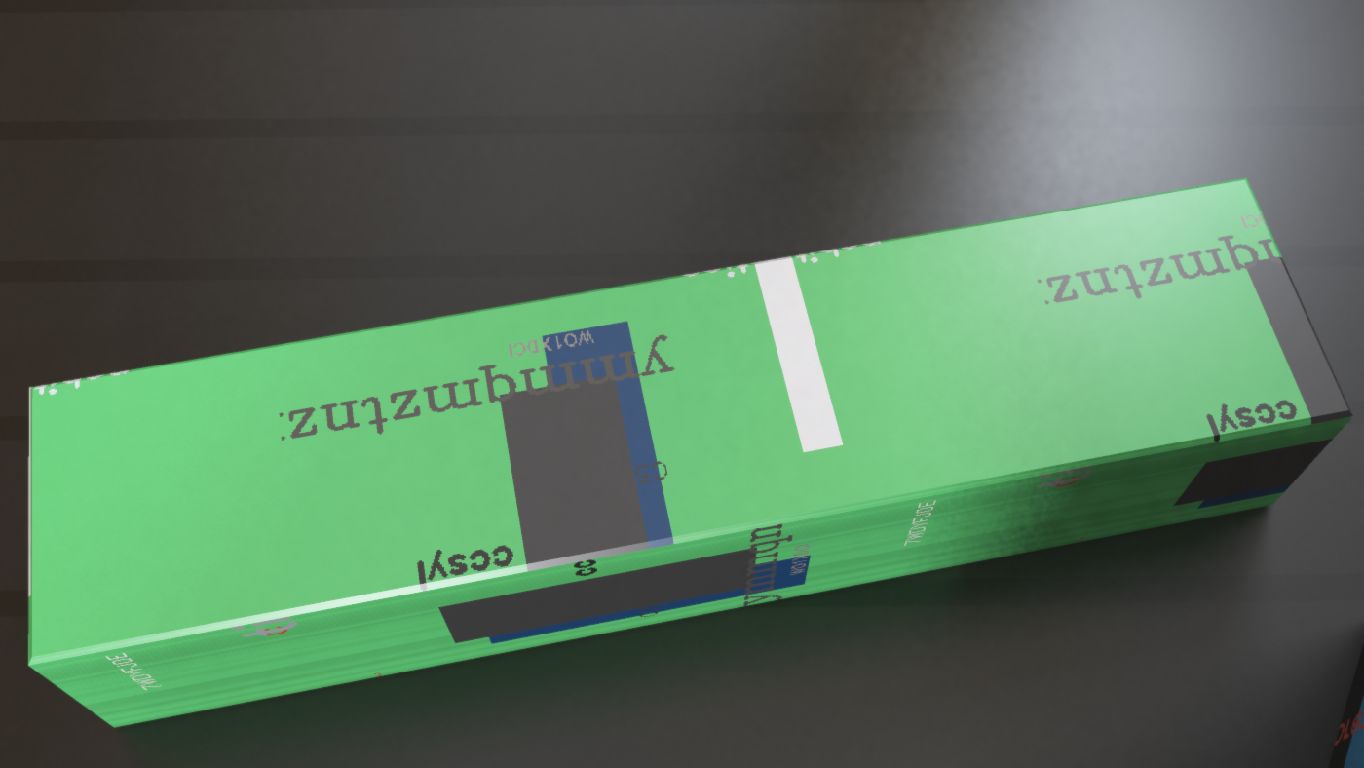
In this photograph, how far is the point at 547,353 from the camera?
0.228 metres

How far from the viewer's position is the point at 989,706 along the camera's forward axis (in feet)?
0.787

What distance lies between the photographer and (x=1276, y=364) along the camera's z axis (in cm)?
22.7

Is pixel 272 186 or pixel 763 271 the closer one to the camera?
pixel 763 271

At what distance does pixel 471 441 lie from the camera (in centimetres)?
22.2

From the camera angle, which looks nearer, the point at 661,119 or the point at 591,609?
the point at 591,609

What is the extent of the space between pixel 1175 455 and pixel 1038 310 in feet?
0.099

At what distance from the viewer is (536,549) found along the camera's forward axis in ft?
0.702

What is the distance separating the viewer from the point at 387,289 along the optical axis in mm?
276

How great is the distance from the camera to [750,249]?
28.0cm

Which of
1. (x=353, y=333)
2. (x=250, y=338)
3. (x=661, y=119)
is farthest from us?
(x=661, y=119)

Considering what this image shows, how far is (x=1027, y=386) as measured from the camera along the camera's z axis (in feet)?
0.740

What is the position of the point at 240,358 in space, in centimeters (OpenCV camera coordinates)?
(-6.8, -0.4, 22.8)

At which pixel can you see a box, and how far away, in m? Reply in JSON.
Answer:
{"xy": [663, 450], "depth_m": 0.221}

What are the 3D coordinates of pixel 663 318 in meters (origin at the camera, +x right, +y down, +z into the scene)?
(-0.003, -0.010, 0.231)

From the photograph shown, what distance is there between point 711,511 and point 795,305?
1.46 inches

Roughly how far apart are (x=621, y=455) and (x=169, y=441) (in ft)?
0.222

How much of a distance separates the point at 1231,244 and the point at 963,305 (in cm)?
4.5
